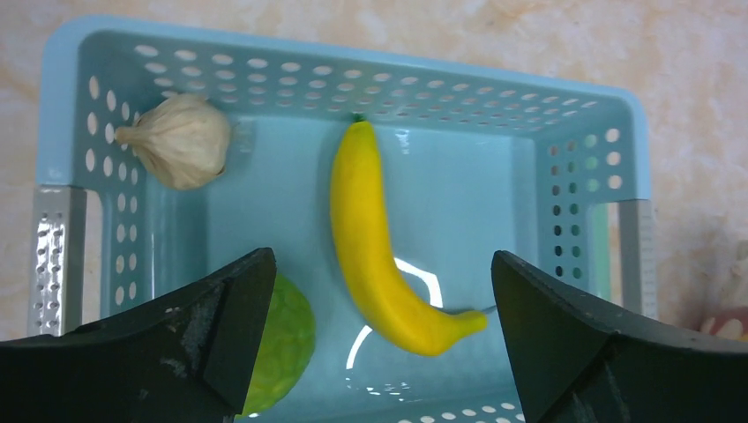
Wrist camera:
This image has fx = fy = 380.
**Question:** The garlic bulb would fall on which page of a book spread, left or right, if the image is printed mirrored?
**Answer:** right

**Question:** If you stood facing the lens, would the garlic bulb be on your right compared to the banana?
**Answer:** yes

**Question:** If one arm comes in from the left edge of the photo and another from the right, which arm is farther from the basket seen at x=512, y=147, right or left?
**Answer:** left

